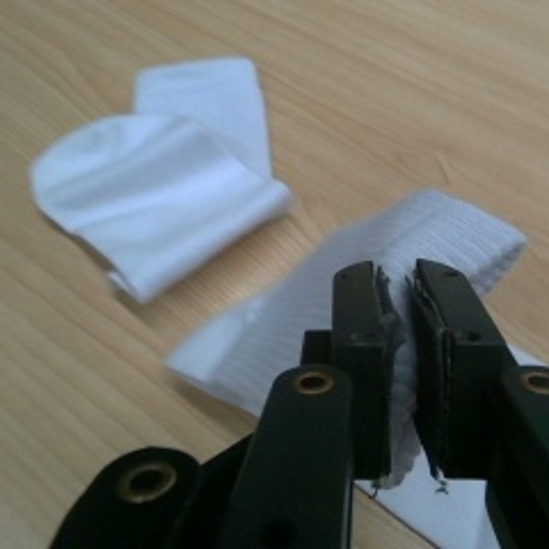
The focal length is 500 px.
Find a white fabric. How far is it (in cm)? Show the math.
Location: (140, 188)
Edge pixels: (96, 250), (211, 136)
Span in the image = sqrt((211 - 96)^2 + (250 - 136)^2) = 162 px
True span: about 7.9 cm
Depth = focal length * true span / span in the image = 500 * 7.9 / 162 = 24.4 cm
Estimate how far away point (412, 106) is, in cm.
28.2
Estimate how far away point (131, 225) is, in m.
0.232
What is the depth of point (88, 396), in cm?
20.7
